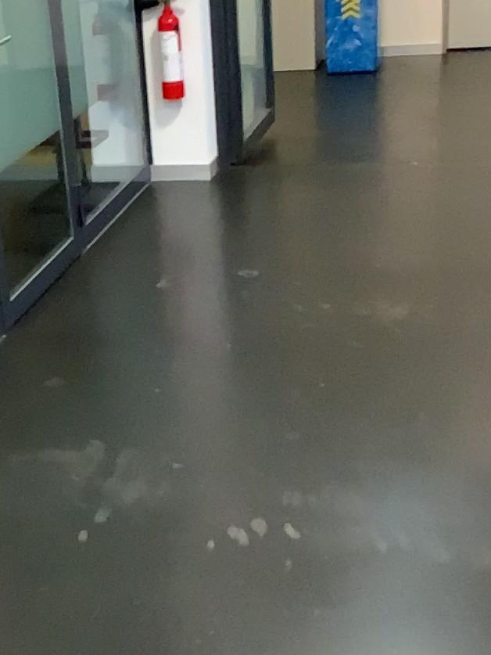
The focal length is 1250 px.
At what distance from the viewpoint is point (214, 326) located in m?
4.37

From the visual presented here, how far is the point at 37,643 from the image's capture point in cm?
260

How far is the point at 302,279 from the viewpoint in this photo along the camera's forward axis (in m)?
4.78

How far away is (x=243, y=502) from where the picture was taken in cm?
318

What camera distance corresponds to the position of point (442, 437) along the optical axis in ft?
11.4

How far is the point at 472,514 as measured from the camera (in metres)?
3.08

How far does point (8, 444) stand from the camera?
358 centimetres
